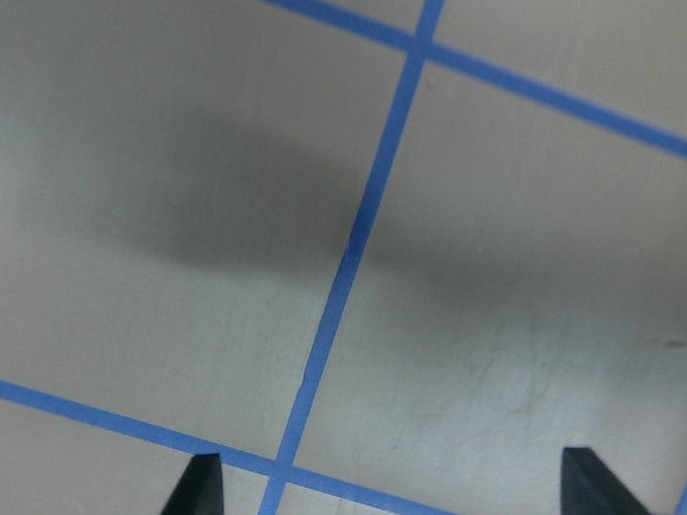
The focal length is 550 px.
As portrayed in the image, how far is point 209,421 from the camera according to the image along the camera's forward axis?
1.035ft

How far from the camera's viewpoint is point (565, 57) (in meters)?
0.308

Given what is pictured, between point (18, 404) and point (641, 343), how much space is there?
36.0cm

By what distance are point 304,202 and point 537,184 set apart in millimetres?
132

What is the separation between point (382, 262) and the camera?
312 mm

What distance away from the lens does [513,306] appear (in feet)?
1.051

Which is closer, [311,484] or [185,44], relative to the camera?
[185,44]

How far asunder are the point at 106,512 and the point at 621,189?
34.9cm

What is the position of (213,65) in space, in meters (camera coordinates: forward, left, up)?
(0.295, 0.069, 0.102)

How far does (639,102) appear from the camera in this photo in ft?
1.026

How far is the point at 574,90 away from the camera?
0.310 m

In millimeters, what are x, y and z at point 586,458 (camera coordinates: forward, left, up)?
(136, -60, -50)

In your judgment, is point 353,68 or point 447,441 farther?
point 447,441

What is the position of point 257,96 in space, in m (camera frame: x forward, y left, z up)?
(0.298, 0.046, 0.086)

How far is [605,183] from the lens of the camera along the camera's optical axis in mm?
316

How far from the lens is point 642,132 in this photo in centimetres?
31.4

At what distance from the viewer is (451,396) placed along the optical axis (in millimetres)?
324

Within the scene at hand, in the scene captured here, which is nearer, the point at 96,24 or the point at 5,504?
the point at 96,24

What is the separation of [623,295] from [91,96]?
317 mm

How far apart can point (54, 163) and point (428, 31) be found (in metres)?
0.212

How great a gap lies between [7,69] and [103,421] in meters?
0.195
